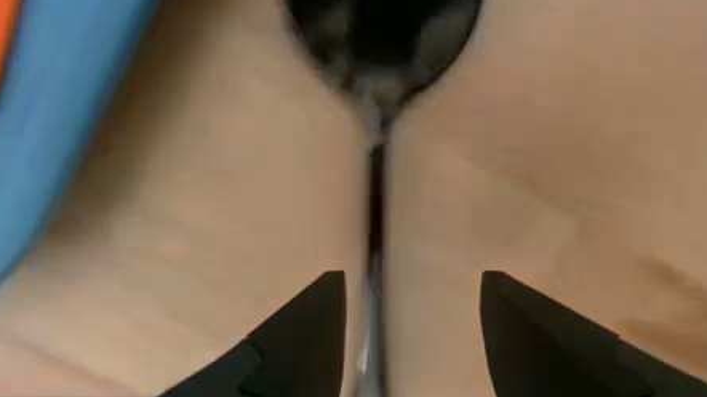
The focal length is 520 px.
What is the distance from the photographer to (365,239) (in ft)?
0.401

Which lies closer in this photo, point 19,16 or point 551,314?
point 551,314

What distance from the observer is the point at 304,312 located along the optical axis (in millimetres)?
81

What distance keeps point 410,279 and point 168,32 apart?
7.8cm

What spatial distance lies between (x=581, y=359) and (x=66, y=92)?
94 millimetres

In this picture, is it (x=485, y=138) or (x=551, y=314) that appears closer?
(x=551, y=314)

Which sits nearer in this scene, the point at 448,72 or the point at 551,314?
the point at 551,314

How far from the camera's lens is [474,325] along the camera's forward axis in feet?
0.412

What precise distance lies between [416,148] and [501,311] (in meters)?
0.041

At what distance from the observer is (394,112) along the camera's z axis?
11.4 centimetres

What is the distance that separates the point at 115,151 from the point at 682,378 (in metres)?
0.117

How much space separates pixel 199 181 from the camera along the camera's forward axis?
122mm

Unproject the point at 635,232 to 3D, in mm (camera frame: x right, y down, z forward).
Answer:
(64, 8, 116)

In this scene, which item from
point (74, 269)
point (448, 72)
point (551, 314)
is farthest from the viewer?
point (74, 269)

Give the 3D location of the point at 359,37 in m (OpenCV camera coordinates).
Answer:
(0.001, -0.033, 0.107)

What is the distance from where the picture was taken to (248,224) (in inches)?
4.88

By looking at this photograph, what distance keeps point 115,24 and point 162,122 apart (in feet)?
0.104

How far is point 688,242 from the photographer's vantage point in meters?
0.116

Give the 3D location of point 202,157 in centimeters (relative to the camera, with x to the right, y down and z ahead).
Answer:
(-3.5, -0.9, 12.1)

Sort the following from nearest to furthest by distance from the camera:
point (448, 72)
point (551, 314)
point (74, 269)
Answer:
point (551, 314) → point (448, 72) → point (74, 269)

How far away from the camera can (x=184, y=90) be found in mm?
117

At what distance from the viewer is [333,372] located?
3.27 inches

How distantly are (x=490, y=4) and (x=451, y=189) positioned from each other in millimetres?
40
